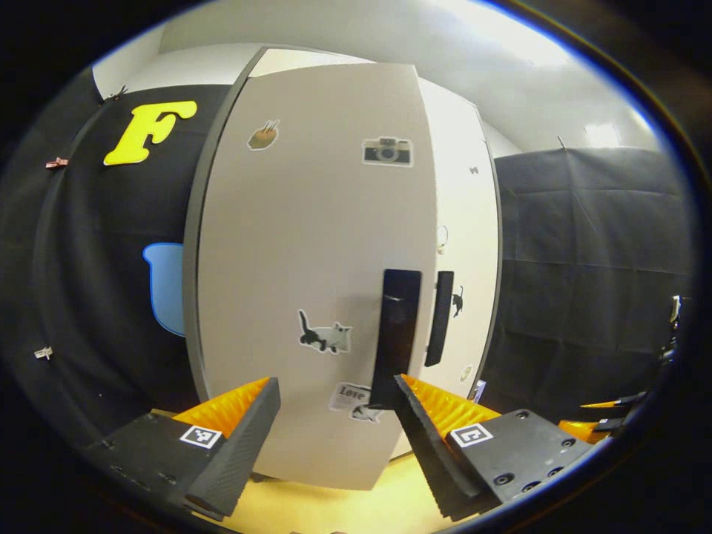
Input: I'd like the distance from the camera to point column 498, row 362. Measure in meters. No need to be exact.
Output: About 0.76 m
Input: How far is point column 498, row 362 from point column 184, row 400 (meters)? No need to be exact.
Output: About 1.15 m
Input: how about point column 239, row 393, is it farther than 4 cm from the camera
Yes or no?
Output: Yes
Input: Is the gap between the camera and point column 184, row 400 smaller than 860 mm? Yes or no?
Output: Yes
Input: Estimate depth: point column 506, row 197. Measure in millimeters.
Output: About 950 mm
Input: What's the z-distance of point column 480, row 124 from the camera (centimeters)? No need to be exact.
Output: About 38 cm
